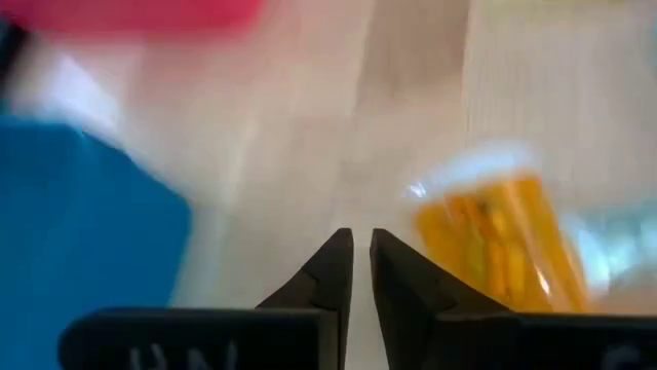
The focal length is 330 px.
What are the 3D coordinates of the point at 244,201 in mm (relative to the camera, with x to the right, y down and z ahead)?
(-41, 6, 156)

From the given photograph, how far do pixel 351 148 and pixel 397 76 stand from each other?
0.136ft

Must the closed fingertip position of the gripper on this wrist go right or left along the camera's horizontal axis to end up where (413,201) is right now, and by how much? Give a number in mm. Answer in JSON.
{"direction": "right", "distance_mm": 24}

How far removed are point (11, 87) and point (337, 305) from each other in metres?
0.28

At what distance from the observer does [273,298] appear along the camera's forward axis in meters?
0.06

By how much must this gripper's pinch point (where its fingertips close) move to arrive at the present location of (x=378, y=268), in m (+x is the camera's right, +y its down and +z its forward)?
(0.003, 0.003, -0.019)

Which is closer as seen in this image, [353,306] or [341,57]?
[353,306]

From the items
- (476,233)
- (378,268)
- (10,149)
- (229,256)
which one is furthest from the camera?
(10,149)

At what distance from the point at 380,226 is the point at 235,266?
66mm

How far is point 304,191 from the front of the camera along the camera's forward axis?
5.91 inches

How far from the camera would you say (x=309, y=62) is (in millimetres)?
171

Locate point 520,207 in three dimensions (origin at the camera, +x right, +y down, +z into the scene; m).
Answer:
(0.072, 0.007, 0.126)

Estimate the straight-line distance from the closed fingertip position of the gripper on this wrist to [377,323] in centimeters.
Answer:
3.7

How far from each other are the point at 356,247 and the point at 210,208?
73mm

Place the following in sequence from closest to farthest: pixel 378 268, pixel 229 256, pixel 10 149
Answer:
1. pixel 378 268
2. pixel 229 256
3. pixel 10 149

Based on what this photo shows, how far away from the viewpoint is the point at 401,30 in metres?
0.16

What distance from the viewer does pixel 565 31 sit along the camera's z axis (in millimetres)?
143

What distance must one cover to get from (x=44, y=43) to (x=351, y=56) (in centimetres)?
21.3

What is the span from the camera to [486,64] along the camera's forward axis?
14.8 centimetres

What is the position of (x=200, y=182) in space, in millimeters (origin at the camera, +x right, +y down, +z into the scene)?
(-65, -3, 165)

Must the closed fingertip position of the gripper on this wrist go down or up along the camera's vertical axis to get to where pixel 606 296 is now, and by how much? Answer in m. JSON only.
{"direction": "down", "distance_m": 0.017}

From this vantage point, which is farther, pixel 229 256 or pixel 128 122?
pixel 128 122

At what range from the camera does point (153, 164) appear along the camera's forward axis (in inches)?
6.93

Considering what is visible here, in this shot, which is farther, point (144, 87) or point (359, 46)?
point (144, 87)

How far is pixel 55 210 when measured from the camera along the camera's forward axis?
0.586 ft

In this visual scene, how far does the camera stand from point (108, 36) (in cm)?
20.9

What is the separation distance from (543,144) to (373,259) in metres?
0.09
